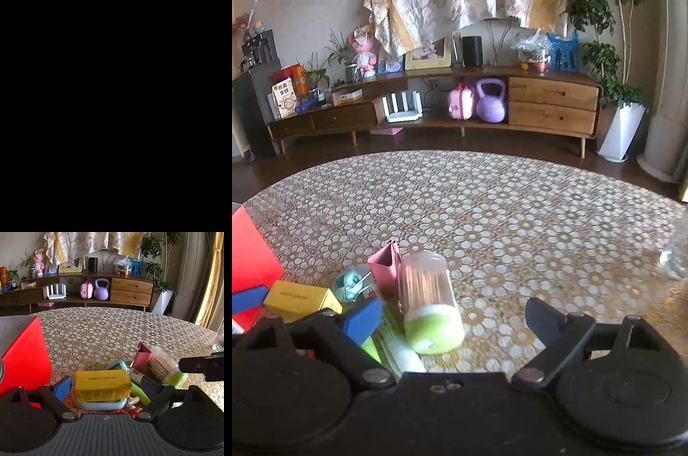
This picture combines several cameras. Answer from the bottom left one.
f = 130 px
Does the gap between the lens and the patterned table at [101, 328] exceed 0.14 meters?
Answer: Yes
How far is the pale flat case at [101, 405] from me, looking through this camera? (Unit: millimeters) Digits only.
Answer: 163
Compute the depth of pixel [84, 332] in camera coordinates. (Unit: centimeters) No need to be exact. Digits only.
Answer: 33
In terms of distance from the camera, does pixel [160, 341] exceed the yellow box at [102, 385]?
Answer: Yes
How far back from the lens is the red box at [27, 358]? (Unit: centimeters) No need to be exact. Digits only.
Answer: 13
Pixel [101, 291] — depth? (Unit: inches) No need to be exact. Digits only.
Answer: 57
